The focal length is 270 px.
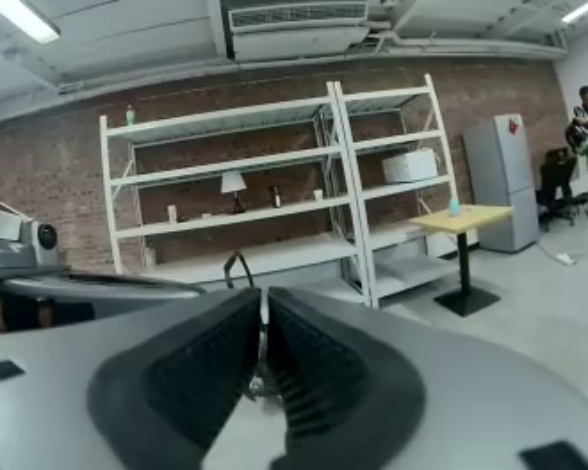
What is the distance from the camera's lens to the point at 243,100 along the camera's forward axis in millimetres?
2637

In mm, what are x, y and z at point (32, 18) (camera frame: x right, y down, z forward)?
(-1691, -1282, 860)

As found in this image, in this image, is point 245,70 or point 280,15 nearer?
point 280,15

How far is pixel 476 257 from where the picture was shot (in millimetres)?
3133

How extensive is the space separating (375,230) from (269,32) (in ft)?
7.355

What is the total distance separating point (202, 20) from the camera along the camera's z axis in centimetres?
195.4

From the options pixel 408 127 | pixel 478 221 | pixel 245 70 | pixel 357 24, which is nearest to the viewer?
pixel 478 221

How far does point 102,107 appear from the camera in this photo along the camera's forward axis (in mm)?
2348

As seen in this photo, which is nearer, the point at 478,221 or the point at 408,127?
the point at 478,221

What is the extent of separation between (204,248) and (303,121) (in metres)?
1.749

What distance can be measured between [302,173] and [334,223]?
63.5 cm

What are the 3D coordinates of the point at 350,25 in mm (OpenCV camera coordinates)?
(634, -2032, 2137)

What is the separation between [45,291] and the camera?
4.04 inches

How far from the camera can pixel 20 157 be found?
7.298 feet

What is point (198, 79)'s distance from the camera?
2.507 meters

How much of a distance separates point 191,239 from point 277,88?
193.6 cm

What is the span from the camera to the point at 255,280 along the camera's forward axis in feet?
9.416

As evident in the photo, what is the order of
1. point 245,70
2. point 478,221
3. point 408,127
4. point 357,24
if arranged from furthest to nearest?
point 408,127
point 245,70
point 357,24
point 478,221

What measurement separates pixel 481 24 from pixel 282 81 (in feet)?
10.571

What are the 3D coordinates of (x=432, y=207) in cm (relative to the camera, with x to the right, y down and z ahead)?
(170.9, -27.8, 320.8)

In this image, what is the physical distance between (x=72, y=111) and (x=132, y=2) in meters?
1.638

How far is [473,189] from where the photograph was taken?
323.9cm

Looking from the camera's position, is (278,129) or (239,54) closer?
(239,54)
